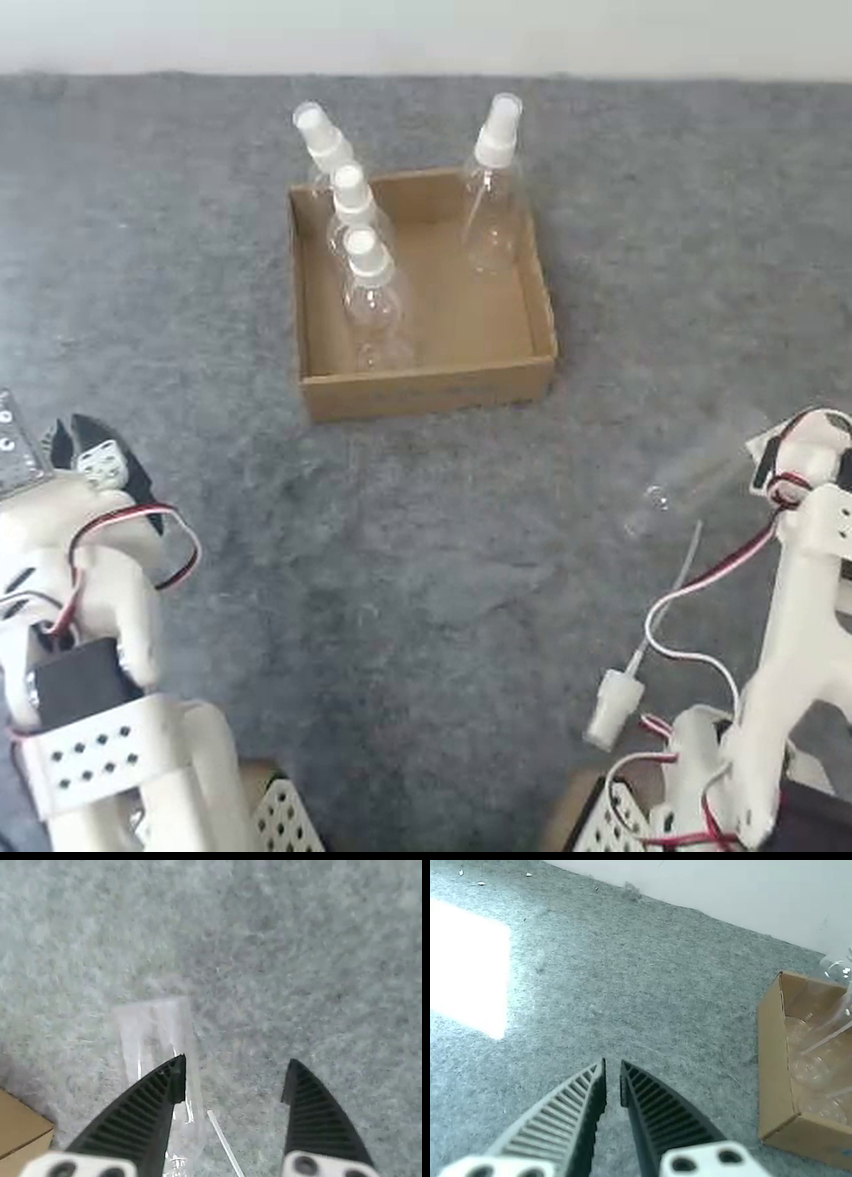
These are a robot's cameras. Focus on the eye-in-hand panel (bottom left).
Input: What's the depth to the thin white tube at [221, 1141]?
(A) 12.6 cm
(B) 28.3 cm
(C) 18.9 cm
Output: (C) 18.9 cm
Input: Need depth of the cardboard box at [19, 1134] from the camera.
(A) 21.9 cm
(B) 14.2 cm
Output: (A) 21.9 cm
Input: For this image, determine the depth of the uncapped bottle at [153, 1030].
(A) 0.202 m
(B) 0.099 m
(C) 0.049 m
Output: (A) 0.202 m
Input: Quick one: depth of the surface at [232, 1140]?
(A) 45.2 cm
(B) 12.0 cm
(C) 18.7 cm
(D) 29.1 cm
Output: (C) 18.7 cm
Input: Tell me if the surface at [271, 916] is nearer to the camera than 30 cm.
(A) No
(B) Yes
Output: (B) Yes
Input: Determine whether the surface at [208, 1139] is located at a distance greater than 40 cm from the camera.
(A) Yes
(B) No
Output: (B) No
